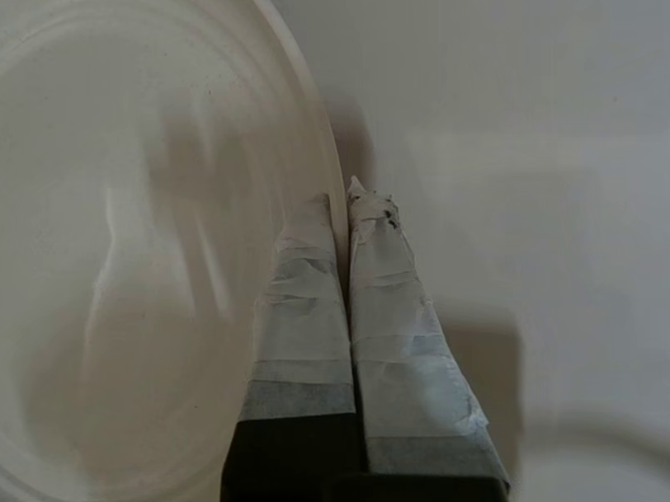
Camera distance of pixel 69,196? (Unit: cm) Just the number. 18.5
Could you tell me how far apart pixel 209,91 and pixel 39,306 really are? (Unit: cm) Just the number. 10.4
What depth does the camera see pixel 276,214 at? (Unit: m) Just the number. 0.158
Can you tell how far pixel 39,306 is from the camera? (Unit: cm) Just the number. 19.0
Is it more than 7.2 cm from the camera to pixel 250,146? yes
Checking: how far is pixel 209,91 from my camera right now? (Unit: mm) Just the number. 161
